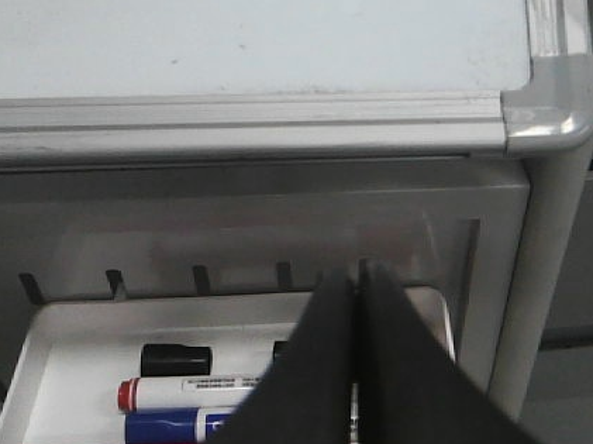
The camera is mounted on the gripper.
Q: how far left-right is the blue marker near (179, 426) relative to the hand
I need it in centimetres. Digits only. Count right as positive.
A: -7.7
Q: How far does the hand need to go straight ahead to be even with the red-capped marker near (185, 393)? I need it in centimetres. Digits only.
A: 15.4
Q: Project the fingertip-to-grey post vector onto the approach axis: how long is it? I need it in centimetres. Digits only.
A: 16.4
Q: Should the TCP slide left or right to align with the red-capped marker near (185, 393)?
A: left
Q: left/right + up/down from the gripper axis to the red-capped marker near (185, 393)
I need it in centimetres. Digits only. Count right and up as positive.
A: -7.7, -14.9
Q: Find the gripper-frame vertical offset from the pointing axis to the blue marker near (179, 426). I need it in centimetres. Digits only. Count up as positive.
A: -15.5
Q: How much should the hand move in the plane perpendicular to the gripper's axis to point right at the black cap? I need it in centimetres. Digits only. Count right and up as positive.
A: -8.5, -14.5
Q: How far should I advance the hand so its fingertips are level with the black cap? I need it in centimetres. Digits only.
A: 17.2
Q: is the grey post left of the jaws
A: no
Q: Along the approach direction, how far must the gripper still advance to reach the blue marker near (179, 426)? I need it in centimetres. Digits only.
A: 14.1
